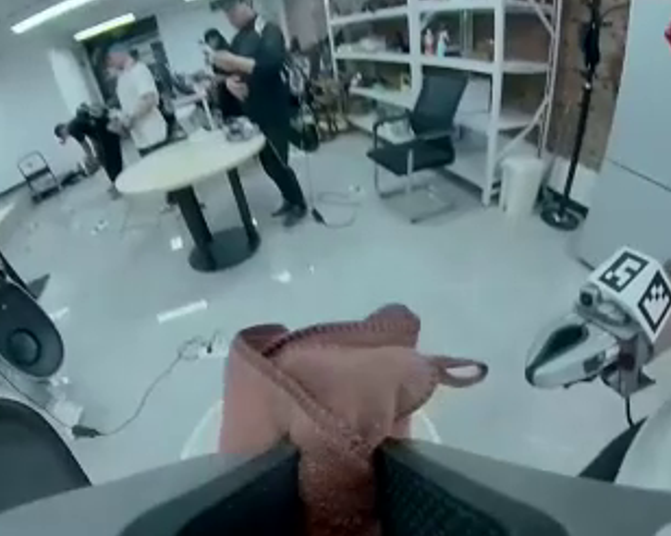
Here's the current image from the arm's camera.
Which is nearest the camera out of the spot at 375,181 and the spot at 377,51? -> The spot at 375,181.
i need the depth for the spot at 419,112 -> 2.28 m.
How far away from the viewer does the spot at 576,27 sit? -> 1.66 m.
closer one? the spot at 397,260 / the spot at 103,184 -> The spot at 397,260.
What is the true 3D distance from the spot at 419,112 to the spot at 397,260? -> 1.17 m.
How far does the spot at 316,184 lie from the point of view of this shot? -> 2.94 m.
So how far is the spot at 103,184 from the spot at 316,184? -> 2.89 m.
